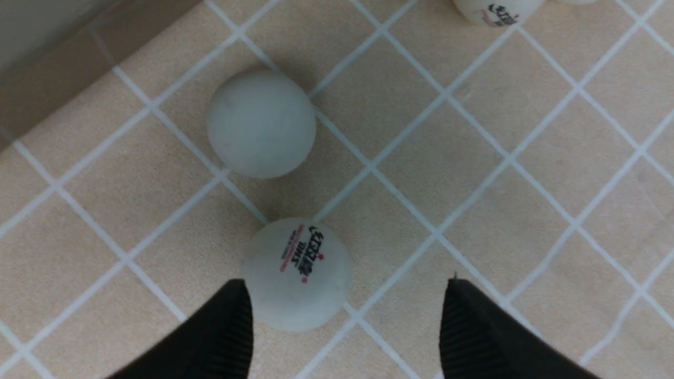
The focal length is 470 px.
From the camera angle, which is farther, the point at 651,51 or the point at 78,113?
the point at 651,51

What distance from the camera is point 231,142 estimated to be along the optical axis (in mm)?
155

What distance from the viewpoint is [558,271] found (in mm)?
197

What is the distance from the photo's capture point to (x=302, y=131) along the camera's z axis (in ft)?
0.535

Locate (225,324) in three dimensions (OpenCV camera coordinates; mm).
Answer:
(-22, 25, 91)

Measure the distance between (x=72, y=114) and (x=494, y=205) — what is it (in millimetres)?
169

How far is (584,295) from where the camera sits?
19.7 cm

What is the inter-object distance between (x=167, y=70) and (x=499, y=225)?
0.484ft

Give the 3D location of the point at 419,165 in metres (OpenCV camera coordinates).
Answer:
(0.033, -0.012, 0.196)

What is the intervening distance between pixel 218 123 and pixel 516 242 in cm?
12.7

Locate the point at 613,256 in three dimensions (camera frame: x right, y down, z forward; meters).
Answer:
(0.115, 0.026, 0.201)

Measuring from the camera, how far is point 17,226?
17.3 cm

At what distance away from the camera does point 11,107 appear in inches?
5.30

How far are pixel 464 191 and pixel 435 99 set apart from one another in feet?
0.134

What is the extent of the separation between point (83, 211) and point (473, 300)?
14.5 cm

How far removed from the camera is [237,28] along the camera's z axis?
194 millimetres

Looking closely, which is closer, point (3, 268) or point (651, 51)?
point (3, 268)

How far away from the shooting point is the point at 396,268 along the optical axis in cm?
18.8

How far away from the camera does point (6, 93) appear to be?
0.400ft

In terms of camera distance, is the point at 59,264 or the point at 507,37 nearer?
the point at 59,264

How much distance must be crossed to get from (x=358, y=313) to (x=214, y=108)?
0.305ft
